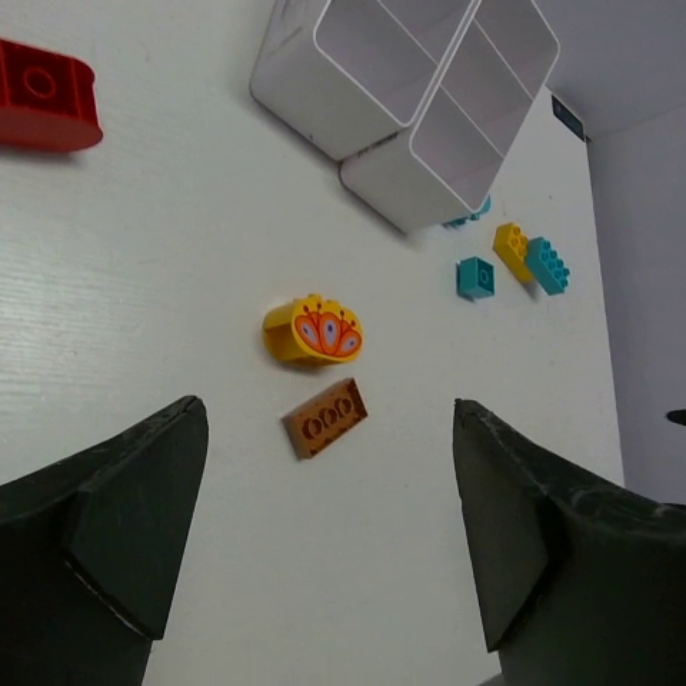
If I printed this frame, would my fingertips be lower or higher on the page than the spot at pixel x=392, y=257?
lower
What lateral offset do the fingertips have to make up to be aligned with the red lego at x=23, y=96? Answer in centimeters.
left by 14.0
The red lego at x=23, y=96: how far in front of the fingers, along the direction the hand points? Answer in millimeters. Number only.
160
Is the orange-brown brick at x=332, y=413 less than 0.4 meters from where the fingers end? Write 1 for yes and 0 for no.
1
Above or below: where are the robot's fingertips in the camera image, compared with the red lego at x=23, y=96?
below
